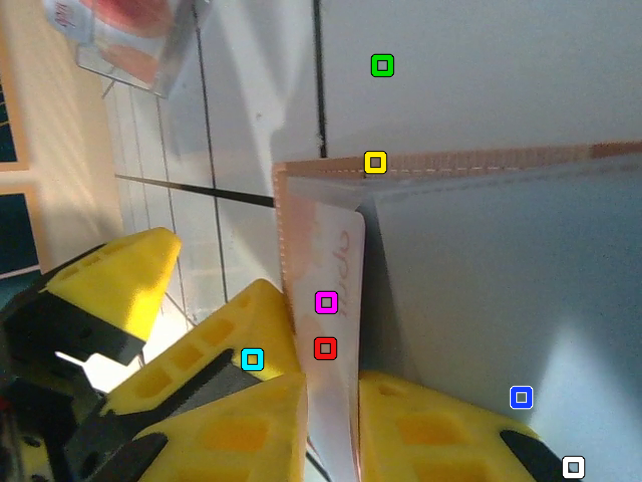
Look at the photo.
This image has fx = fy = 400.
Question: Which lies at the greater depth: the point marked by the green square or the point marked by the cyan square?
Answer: The point marked by the cyan square

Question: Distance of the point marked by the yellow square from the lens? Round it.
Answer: 10 cm

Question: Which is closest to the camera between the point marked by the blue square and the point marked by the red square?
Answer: The point marked by the blue square

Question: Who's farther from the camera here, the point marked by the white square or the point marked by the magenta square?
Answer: The point marked by the magenta square

